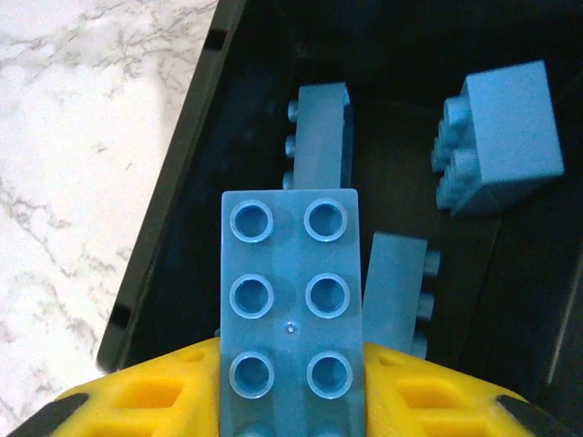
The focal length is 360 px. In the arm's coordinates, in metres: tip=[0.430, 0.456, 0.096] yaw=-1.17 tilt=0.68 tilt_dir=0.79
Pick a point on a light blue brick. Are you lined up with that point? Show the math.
Light blue brick: at (291, 291)
Going straight down, the gripper lands at: (293, 359)
Error right in the picture ≈ 0.005 m
Error up in the picture ≈ 0.017 m
Picture right, in the arm's axes = (cos(yaw), sin(yaw)) = (cos(-1.17), sin(-1.17)) = (0.390, -0.921)
Picture up, in the arm's axes = (-sin(yaw), cos(yaw)) = (0.921, 0.390)
Move = error right · picture right + error up · picture up = 0.005 · (0.390, -0.921) + 0.017 · (0.921, 0.390) = (0.018, 0.002) m
Goal = tip + move = (0.430, 0.456) + (0.018, 0.002) = (0.448, 0.458) m
Length of the move = √(0.018² + 0.002²) = 0.018 m
Lined up (within 0.02 m)? 0.018 < 0.02, so yes
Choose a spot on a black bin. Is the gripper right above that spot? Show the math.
Black bin: at (174, 228)
Going straight down, the gripper lands at: (293, 359)
Error right in the picture ≈ -0.038 m
Error up in the picture ≈ 0.037 m
Picture right, in the arm's axes = (cos(yaw), sin(yaw)) = (cos(-1.17), sin(-1.17)) = (0.390, -0.921)
Picture up, in the arm's axes = (-sin(yaw), cos(yaw)) = (0.921, 0.390)
Move = error right · picture right + error up · picture up = -0.038 · (0.390, -0.921) + 0.037 · (0.921, 0.390) = (0.019, 0.049) m
Goal = tip + move = (0.430, 0.456) + (0.019, 0.049) = (0.449, 0.505) m
Length of the move = √(0.019² + 0.049²) = 0.053 m
Lined up (within 0.02 m)? 0.053 ≥ 0.02, so no
